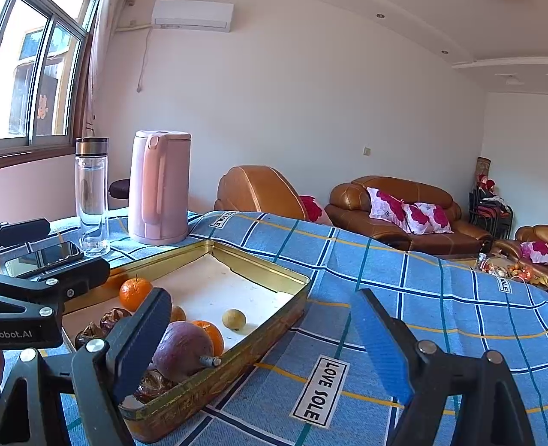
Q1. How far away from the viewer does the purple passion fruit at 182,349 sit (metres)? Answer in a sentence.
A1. The purple passion fruit at 182,349 sits 0.17 m from the camera.

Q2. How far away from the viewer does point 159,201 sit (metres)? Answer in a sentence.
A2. Point 159,201 sits 0.46 m from the camera.

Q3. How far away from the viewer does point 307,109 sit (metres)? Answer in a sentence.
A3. Point 307,109 sits 2.54 m from the camera.

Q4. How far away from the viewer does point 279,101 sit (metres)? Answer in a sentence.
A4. Point 279,101 sits 2.45 m from the camera.

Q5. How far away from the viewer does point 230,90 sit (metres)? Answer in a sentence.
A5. Point 230,90 sits 2.30 m from the camera.

